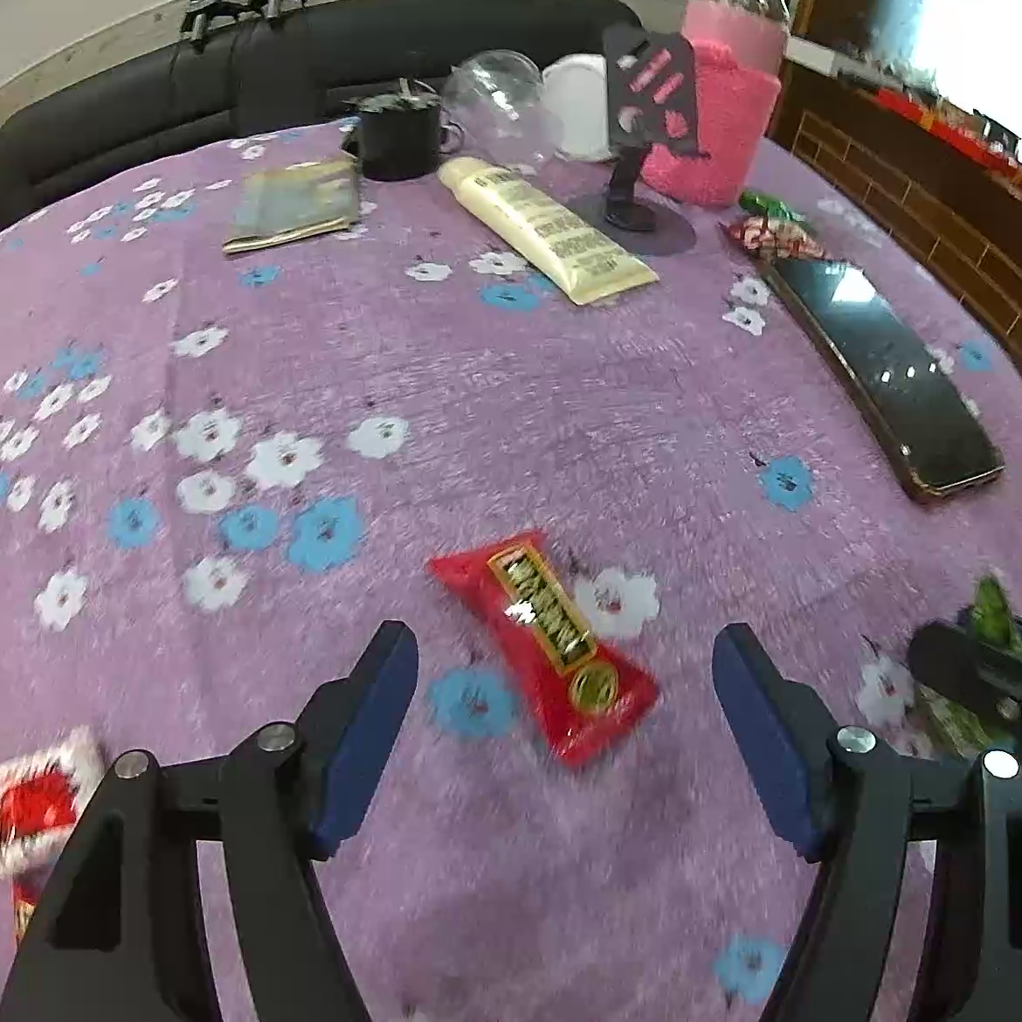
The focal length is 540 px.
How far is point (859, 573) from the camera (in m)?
0.169
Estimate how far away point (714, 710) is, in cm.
13.9
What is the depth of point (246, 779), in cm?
6.1
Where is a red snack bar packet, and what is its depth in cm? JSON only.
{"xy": [584, 693], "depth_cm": 12.9}
